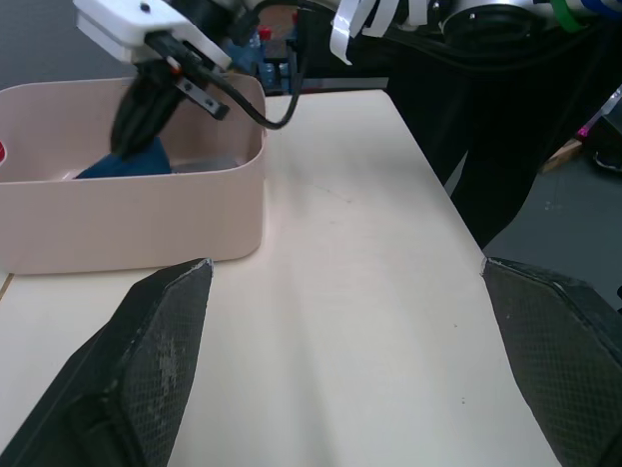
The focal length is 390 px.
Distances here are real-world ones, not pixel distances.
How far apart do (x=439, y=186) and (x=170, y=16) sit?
28.6cm

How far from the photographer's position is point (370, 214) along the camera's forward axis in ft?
1.238

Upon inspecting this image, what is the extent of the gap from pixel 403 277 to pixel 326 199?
11.7 centimetres

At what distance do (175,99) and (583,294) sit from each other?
281 millimetres

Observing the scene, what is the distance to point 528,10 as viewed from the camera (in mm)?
277

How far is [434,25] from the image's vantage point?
303 mm

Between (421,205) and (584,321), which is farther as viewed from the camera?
(421,205)

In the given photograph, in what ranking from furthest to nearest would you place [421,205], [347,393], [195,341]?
[421,205] > [347,393] > [195,341]

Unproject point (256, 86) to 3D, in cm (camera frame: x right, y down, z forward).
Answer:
(-4.7, -12.7, 33.9)

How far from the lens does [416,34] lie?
1.022ft

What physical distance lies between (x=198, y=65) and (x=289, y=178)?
0.183 m

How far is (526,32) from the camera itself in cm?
29.2

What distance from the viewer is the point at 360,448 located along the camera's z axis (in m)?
0.227

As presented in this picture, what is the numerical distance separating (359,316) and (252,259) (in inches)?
4.08

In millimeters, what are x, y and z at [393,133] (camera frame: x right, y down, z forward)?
(103, -125, 490)

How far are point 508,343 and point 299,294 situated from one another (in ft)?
0.756

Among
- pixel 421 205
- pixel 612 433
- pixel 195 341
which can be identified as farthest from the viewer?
pixel 421 205

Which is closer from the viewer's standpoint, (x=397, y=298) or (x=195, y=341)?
(x=195, y=341)

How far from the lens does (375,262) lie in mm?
334

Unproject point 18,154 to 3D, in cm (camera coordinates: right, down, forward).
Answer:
(-26.5, -7.1, 35.3)

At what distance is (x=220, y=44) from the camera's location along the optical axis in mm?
289

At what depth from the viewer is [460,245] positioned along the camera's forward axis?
341 mm

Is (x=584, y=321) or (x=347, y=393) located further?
(x=347, y=393)
